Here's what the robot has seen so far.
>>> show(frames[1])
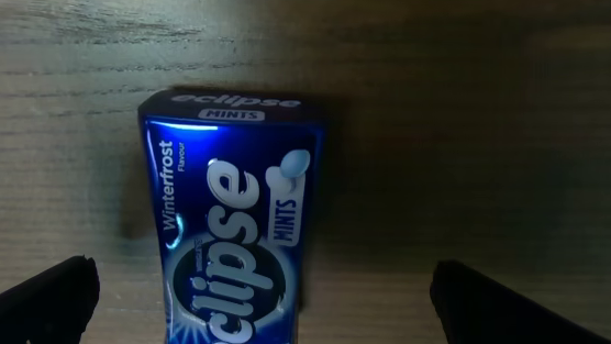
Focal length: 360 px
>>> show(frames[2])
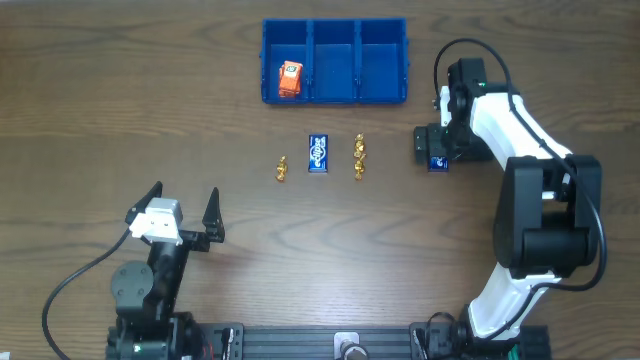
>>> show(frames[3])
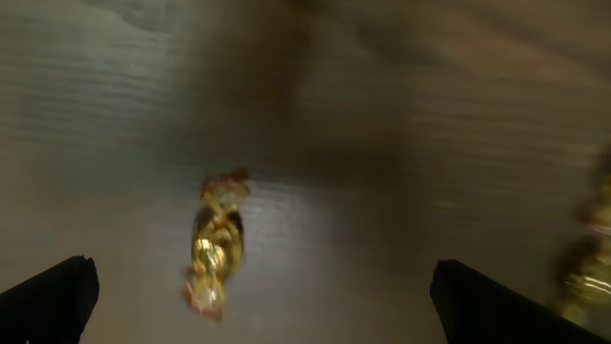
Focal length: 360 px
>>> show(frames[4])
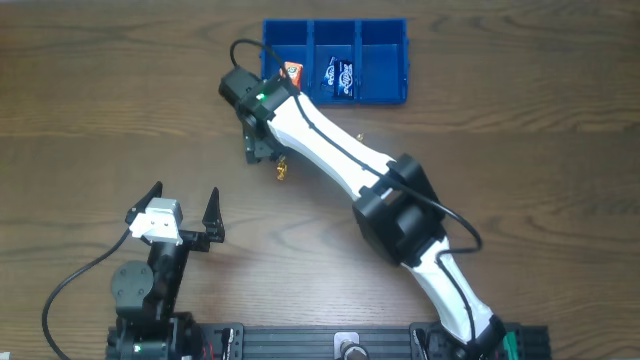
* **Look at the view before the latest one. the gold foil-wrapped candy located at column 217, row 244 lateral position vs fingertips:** 0.02 metres left
